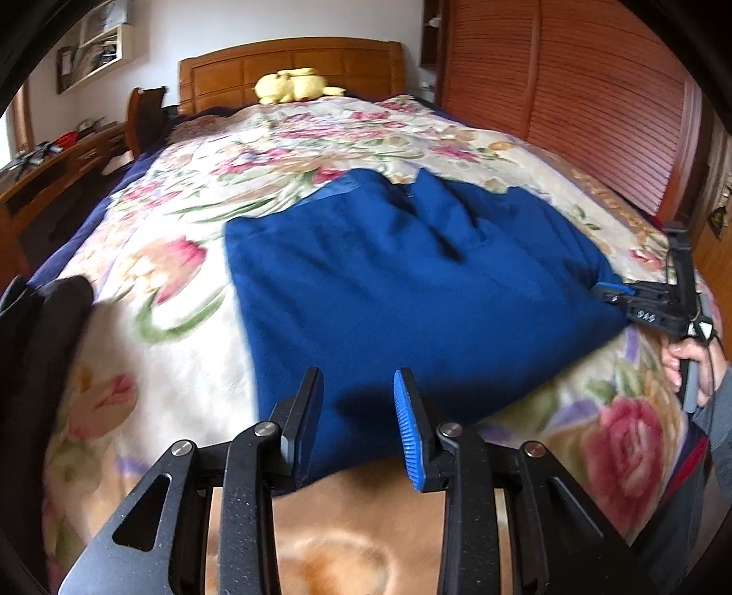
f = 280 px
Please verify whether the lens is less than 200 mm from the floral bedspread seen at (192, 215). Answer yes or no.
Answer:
No
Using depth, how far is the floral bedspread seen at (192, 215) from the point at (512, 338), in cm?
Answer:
Around 44.0 cm
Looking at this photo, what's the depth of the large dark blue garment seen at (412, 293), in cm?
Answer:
Around 20.7 cm
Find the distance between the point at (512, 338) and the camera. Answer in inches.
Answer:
Around 6.7 in
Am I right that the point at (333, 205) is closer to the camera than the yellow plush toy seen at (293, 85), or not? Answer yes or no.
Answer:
Yes
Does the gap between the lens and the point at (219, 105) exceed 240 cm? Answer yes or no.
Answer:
No
